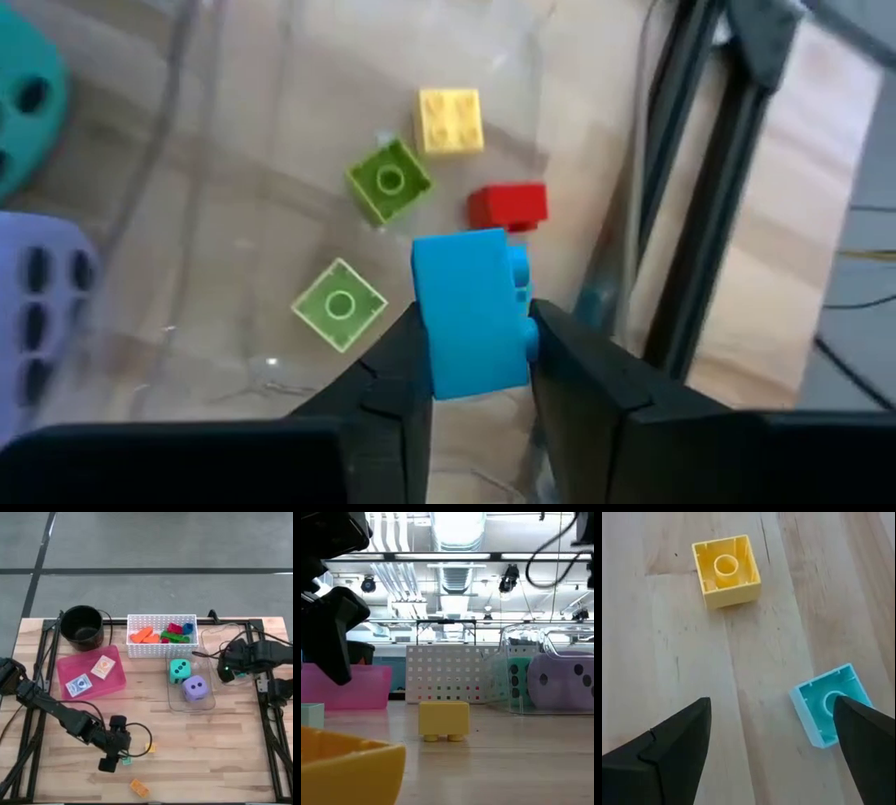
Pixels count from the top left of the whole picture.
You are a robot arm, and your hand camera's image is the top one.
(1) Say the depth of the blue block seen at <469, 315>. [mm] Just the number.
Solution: 91
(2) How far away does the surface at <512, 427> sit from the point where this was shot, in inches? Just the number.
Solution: 10.3
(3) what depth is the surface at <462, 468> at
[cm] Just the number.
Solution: 25.2
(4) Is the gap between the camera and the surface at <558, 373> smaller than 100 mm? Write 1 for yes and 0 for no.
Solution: 1
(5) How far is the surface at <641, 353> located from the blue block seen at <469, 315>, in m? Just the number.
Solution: 0.228
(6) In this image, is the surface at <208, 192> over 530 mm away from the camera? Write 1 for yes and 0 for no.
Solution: 0
